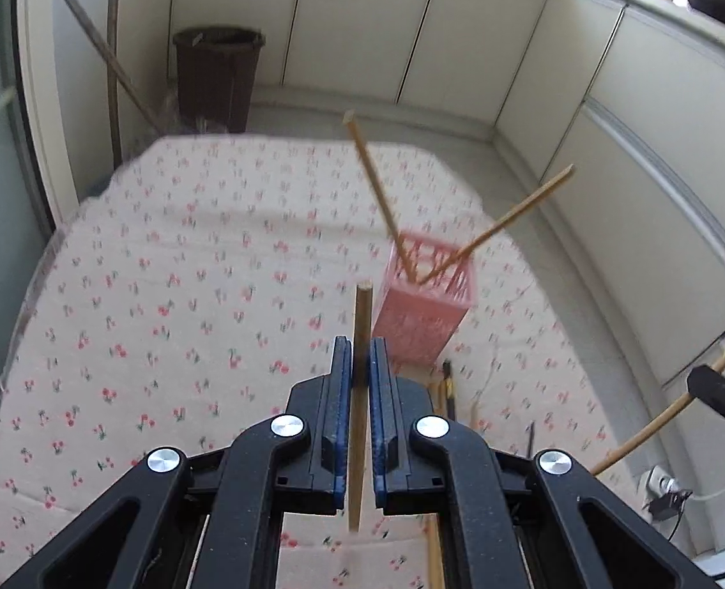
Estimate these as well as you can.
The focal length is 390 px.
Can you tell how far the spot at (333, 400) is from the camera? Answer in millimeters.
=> Looks like 89 millimeters.
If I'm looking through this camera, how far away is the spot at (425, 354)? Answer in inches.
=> I'd estimate 14.6 inches.
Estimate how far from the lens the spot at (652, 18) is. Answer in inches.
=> Maybe 23.0 inches.
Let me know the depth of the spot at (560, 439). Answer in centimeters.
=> About 35.9 centimeters.
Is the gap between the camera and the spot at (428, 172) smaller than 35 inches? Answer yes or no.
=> Yes
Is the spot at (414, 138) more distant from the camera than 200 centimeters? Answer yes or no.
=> No
